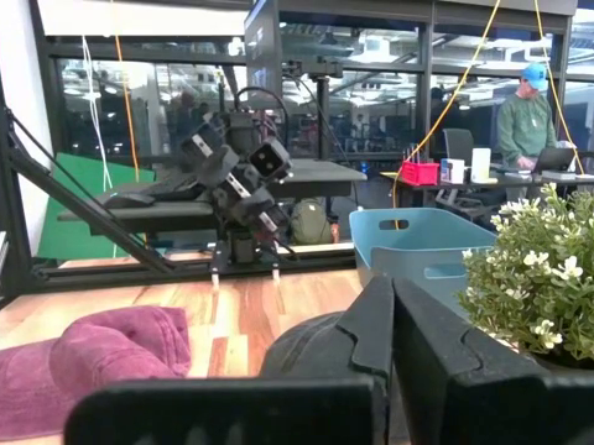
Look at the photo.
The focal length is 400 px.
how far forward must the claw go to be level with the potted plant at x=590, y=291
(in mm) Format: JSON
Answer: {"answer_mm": 153}
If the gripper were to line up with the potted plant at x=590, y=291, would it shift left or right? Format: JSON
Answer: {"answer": "right"}
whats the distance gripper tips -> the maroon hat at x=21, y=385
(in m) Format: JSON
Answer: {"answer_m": 0.44}
